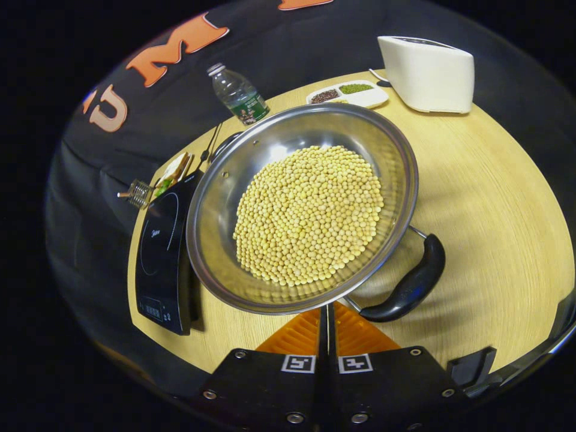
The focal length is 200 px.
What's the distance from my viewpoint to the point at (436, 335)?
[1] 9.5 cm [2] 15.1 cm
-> 1
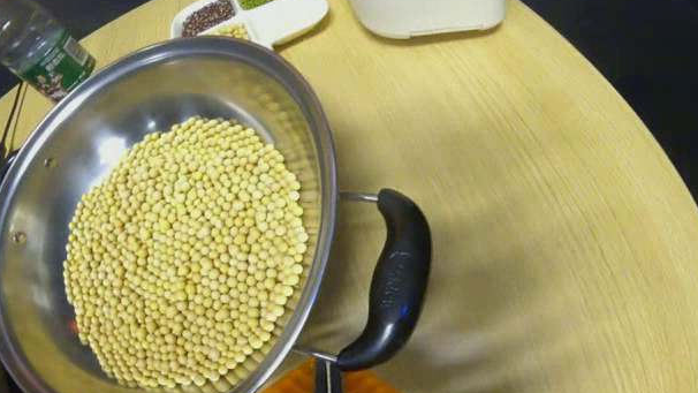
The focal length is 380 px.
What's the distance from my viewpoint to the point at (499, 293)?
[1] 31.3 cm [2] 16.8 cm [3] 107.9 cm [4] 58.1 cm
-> 2
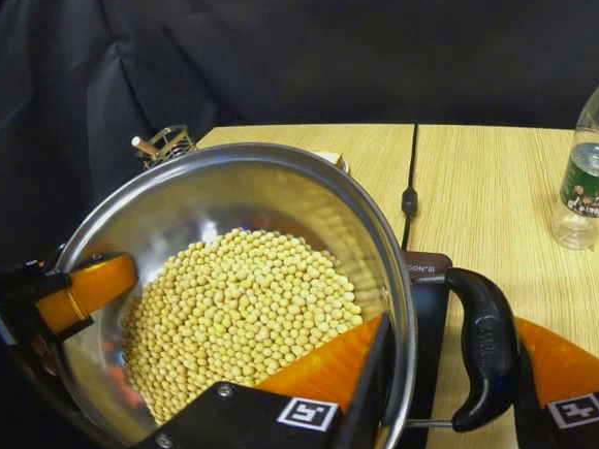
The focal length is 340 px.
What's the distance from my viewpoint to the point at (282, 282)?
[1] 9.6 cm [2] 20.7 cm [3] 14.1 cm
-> 2
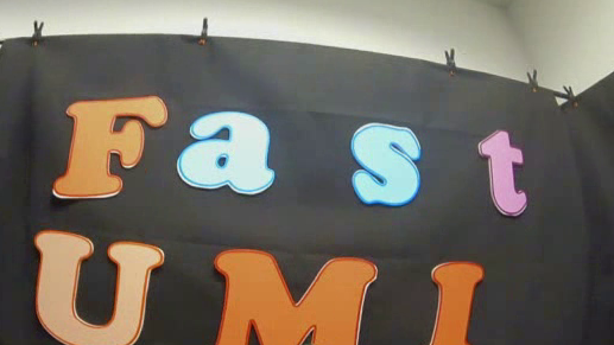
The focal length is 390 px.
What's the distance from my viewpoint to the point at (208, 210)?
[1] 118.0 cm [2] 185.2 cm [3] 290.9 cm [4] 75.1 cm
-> 4
